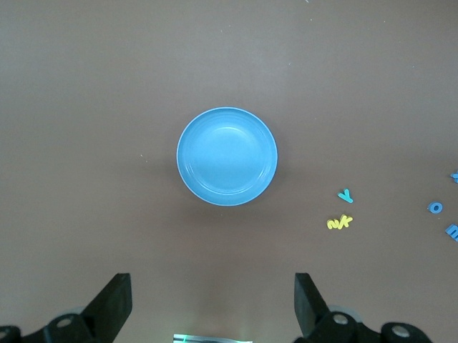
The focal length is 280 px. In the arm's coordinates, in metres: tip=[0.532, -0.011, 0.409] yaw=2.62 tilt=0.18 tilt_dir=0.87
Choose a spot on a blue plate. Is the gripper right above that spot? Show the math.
Blue plate: pixel (226, 155)
Going straight down, the gripper lands at: (232, 152)
Gap right in the picture ~ -0.011 m
Gap up in the picture ~ -0.006 m
Picture right, in the arm's axes = (cos(yaw), sin(yaw)) = (cos(2.62), sin(2.62)) = (-0.867, 0.498)
Picture up, in the arm's axes = (-sin(yaw), cos(yaw)) = (-0.498, -0.867)
Move = gap right * picture right + gap up * picture up = -0.011 * (-0.867, 0.498) + (-0.006) * (-0.498, -0.867) = (0.013, 0.000) m
Target = tip + move = (0.532, -0.011) + (0.013, 0.000) = (0.545, -0.011) m
Length of the move = sqrt(0.013**2 + 0.000**2) = 0.013 m
Lined up (within 0.02 m)? 0.013 < 0.02, so yes
